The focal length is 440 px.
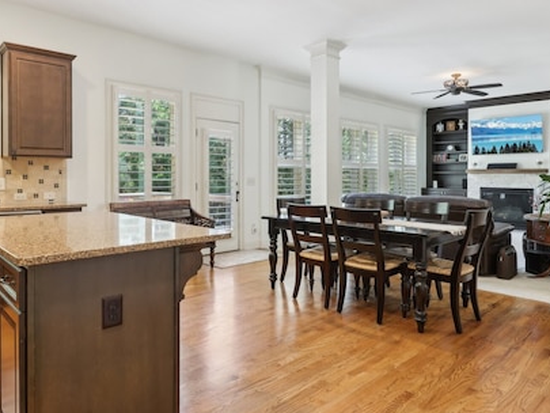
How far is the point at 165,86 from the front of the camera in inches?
219

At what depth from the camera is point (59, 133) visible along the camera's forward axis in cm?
434

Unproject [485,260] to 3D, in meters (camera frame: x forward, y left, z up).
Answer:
(5.04, -2.39, -0.60)

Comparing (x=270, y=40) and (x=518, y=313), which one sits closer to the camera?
(x=518, y=313)

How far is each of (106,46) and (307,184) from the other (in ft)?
13.7

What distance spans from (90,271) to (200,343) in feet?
5.21

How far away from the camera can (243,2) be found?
4.27m

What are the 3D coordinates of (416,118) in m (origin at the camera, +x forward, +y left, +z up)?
(10.84, -3.52, 2.20)

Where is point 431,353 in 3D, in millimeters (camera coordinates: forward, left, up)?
(2931, -1018, -956)

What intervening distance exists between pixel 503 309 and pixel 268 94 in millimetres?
4600

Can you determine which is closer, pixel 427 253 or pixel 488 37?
pixel 427 253

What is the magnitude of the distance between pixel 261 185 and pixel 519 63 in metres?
4.43

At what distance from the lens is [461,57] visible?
640 cm

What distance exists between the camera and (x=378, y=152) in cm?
962

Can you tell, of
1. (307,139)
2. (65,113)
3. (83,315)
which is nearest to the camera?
(83,315)

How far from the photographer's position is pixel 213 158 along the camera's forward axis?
6191mm

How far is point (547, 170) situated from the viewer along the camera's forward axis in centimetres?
889

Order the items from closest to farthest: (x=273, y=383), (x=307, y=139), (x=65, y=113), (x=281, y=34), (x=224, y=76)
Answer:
1. (x=273, y=383)
2. (x=65, y=113)
3. (x=281, y=34)
4. (x=224, y=76)
5. (x=307, y=139)

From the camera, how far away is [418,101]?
32.9 feet

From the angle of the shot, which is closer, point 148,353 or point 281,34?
point 148,353

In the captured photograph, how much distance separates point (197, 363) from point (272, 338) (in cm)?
61

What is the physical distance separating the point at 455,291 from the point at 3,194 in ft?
13.9

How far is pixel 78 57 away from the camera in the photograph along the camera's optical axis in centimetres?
474
